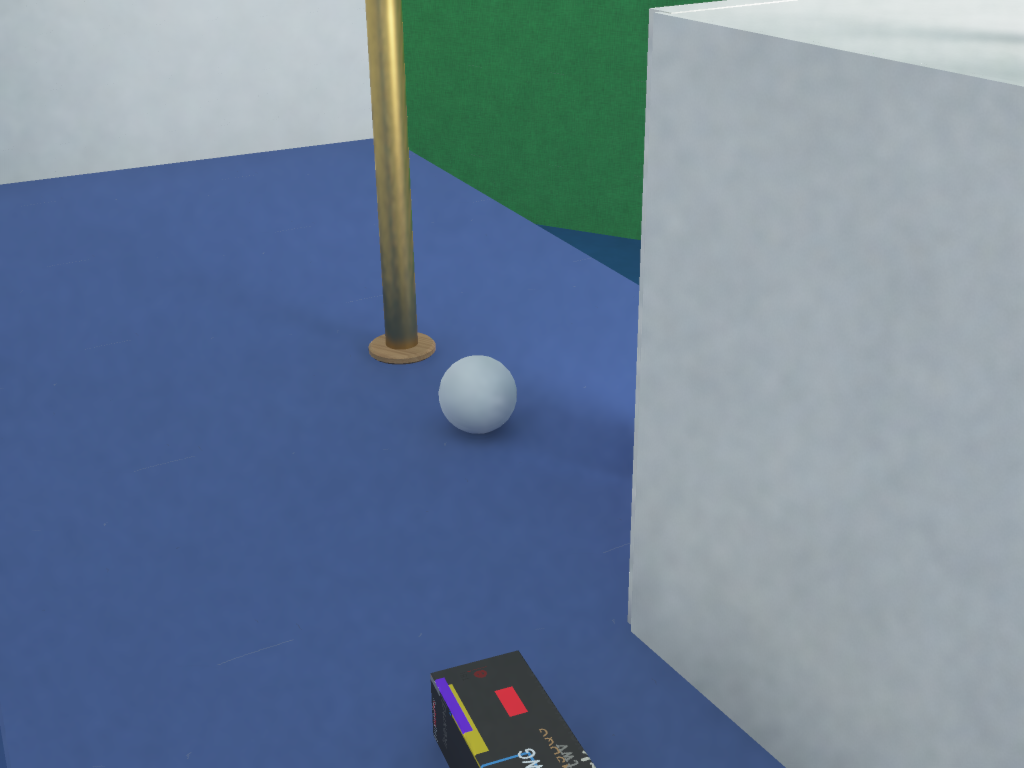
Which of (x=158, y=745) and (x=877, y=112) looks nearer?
(x=877, y=112)

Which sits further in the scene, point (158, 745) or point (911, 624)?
point (158, 745)

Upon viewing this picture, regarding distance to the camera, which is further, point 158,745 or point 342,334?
point 342,334

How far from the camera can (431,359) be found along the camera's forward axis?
39.70 inches

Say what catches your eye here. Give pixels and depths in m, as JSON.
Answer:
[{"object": "ball", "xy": [477, 394], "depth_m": 0.852}]

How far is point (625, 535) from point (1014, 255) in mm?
398

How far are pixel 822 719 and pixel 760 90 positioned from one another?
0.903 ft

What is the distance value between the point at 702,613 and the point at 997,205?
0.907 feet

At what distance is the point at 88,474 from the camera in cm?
83.8

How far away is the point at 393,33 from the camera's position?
902 millimetres

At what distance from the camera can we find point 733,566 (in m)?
0.573

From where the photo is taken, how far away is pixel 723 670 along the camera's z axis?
0.601 meters

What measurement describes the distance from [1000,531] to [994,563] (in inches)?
0.53

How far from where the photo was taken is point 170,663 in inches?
25.58

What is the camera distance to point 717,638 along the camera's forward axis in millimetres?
599

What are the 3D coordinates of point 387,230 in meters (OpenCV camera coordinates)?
(-0.099, -0.122, 0.965)

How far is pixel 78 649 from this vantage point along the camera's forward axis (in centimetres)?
66.1

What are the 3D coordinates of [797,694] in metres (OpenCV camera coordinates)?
(0.130, 0.141, 0.553)
